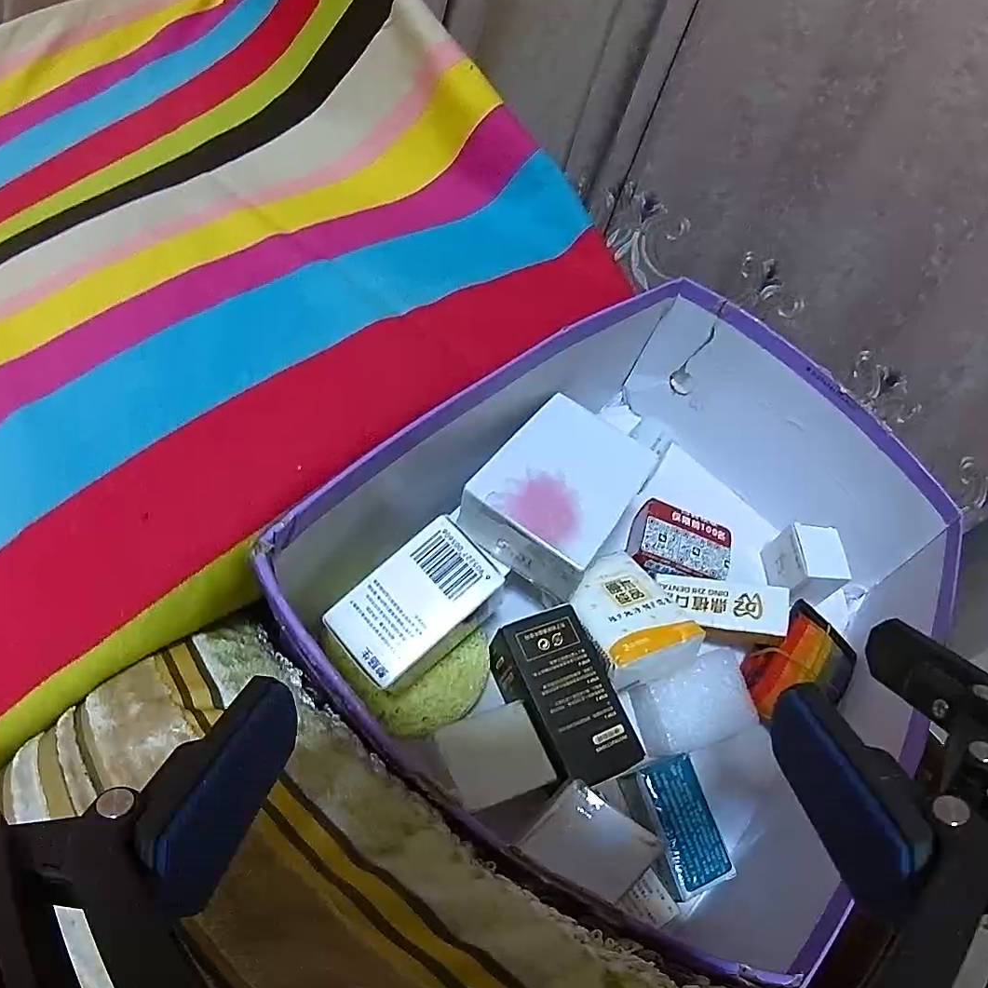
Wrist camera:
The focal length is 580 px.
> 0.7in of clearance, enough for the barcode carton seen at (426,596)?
No
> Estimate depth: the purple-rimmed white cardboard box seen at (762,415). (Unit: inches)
14.3in
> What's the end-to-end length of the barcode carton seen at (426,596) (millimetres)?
67mm
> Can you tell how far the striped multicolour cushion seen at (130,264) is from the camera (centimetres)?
23.9cm
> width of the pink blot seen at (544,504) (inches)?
1.4in
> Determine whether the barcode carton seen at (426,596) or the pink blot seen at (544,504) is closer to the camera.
The barcode carton
